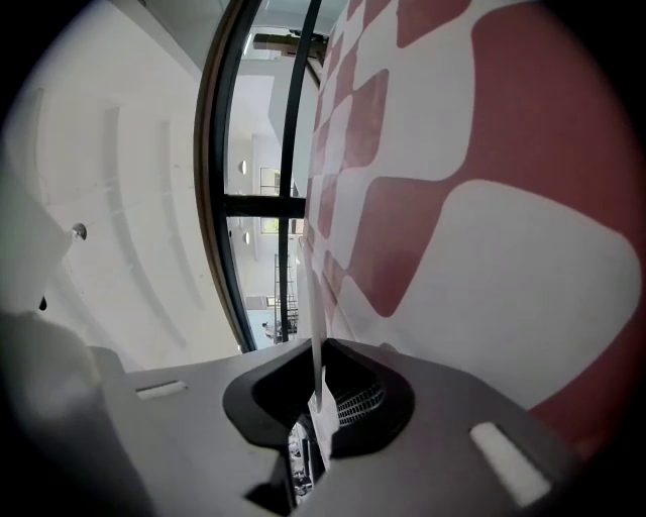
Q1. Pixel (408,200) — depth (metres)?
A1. The camera is 0.070 m from pixel (408,200).

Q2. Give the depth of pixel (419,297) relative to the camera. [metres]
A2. About 0.065 m from the camera.

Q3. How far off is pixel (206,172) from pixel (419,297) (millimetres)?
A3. Just about 458 mm.

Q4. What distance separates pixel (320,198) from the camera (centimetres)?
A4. Looks like 22.1 cm.

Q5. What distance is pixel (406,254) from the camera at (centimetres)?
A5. 7.4 cm, roughly.

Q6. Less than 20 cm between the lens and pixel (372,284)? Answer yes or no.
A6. yes

